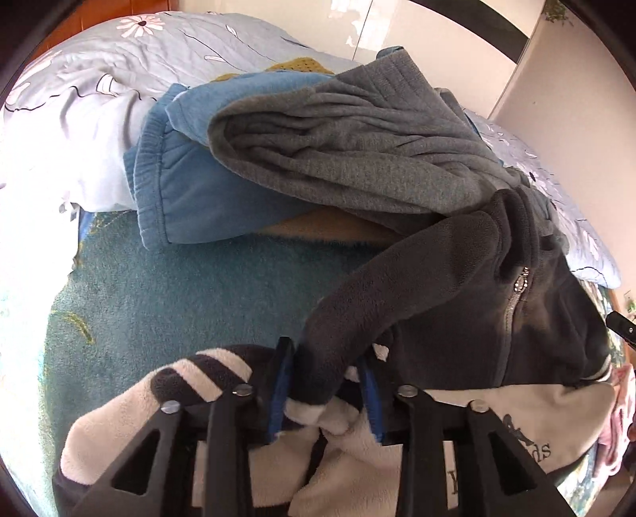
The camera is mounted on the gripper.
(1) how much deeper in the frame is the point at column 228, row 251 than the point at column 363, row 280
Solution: about 14.0 cm
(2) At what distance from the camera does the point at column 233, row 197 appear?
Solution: about 19.9 cm
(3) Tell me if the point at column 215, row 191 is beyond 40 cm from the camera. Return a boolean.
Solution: false
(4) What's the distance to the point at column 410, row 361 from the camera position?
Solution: about 19.9 cm
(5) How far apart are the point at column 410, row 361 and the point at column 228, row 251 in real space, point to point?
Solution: about 21.5 cm
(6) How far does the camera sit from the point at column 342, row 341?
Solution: about 10.3 cm
